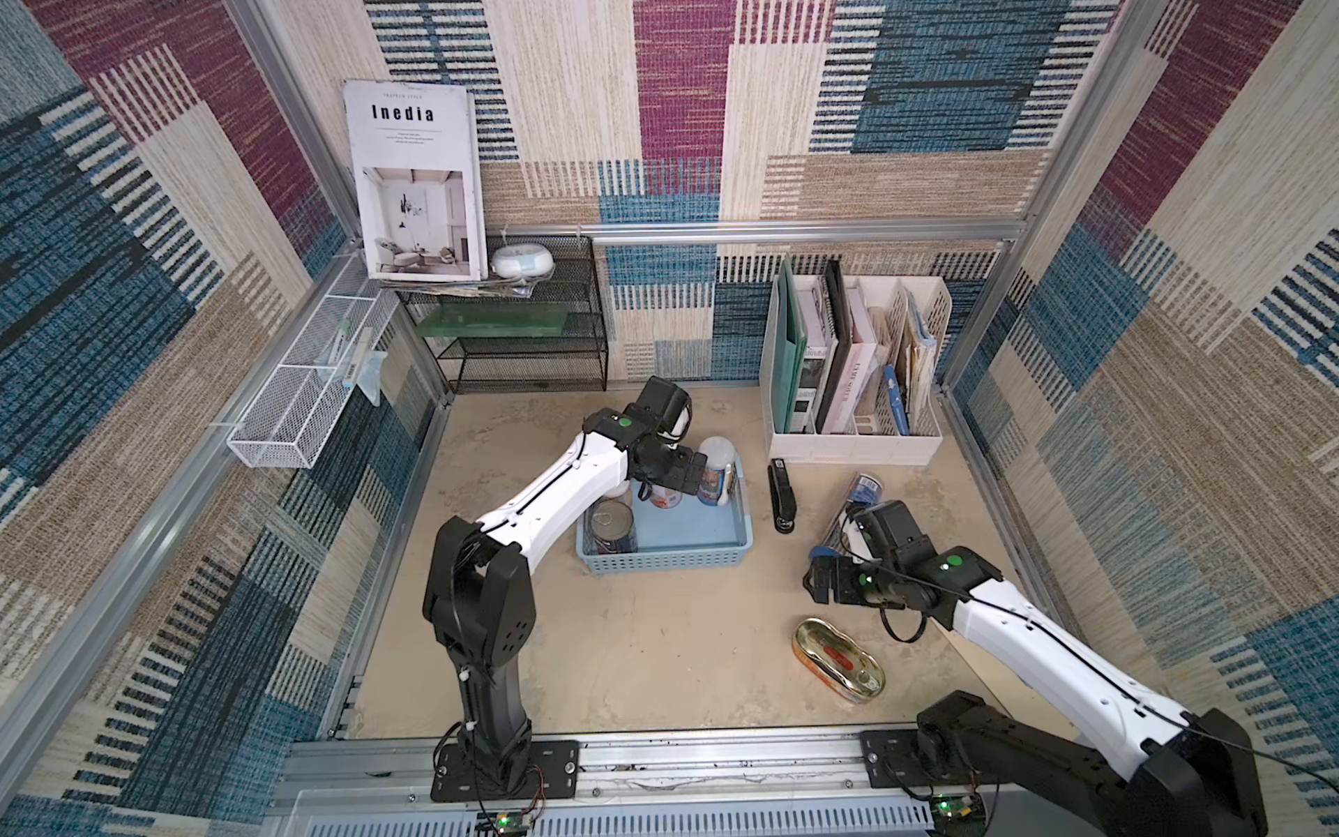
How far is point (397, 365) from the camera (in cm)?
108.9
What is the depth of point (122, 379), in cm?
54.3
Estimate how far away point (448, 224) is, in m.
0.80
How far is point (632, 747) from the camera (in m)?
0.79
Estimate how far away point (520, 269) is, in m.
0.88
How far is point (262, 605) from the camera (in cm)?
72.8
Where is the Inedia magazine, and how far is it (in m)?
(420, 169), 0.781 m
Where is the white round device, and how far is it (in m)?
(531, 259), 0.883 m
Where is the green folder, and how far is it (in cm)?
(789, 338), 86.4 cm
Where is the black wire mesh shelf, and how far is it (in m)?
(574, 360), 1.214 m
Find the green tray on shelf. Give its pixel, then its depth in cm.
(506, 319), 107.3 cm
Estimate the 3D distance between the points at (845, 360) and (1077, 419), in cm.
39.5
